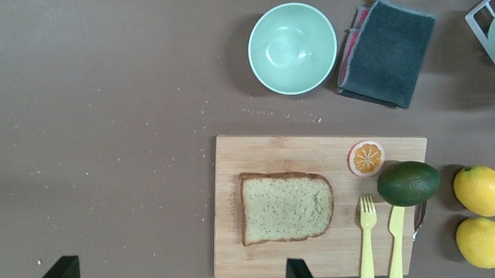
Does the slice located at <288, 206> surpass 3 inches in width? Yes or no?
yes
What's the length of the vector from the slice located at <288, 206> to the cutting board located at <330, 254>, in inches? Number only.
4.9
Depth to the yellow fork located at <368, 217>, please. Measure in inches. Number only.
21.6
